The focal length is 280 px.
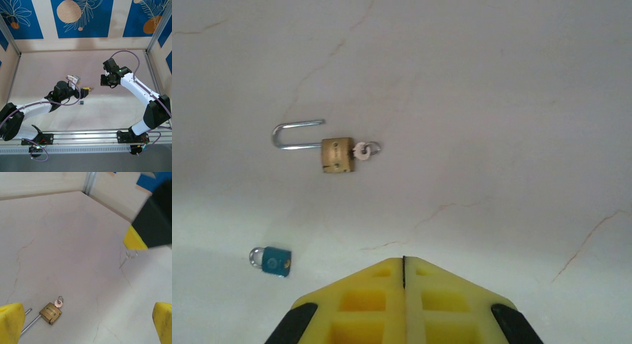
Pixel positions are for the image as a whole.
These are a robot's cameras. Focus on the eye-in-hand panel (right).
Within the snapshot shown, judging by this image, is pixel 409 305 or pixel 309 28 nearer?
pixel 409 305

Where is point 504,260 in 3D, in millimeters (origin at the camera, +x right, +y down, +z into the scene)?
(84, 72, 227)

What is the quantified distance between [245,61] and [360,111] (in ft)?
0.417

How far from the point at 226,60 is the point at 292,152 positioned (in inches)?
4.50

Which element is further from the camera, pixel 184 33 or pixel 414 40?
pixel 184 33

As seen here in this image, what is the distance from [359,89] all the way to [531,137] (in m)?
0.145

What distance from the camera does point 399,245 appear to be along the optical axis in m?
0.245

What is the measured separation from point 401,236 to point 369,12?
193 mm

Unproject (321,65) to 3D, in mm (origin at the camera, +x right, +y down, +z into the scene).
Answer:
(-70, -95, 250)

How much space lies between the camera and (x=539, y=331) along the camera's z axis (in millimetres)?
224

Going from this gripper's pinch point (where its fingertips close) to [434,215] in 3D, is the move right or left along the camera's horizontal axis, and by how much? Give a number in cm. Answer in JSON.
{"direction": "right", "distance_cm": 2.7}

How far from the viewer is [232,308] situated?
28.9 centimetres

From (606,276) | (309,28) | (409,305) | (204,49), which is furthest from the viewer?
(204,49)

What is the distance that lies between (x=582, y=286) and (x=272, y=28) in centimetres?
34.3

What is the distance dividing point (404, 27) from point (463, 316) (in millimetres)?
229

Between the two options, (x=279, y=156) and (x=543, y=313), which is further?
(x=279, y=156)

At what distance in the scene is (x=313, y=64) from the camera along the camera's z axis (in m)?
0.252

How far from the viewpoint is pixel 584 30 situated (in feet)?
0.668

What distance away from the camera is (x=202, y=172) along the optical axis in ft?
0.940

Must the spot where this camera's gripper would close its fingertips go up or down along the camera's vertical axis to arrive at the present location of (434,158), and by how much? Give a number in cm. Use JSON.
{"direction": "up", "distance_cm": 4.5}

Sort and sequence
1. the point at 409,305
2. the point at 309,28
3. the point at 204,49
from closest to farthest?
the point at 409,305
the point at 309,28
the point at 204,49

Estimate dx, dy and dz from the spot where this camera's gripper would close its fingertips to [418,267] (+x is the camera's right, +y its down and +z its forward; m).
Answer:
(0.004, -0.005, -0.011)

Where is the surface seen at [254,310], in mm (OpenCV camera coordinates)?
(-148, 141, 284)

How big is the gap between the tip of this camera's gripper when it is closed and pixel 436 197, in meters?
0.145

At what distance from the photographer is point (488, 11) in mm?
217

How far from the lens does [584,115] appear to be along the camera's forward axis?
8.15 inches

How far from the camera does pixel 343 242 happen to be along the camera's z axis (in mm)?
257
